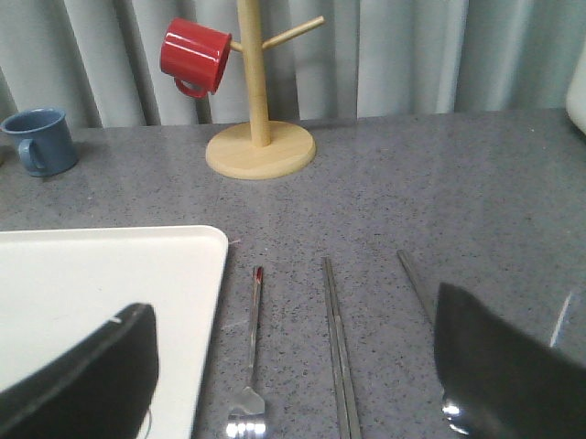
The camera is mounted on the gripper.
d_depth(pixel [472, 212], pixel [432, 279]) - 7.7 centimetres
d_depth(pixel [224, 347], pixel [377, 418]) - 5.3 centimetres
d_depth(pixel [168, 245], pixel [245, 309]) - 7.0 centimetres
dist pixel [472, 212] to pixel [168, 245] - 31.9 centimetres
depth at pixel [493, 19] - 63.6 centimetres
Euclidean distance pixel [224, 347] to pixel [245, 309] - 4.0 centimetres
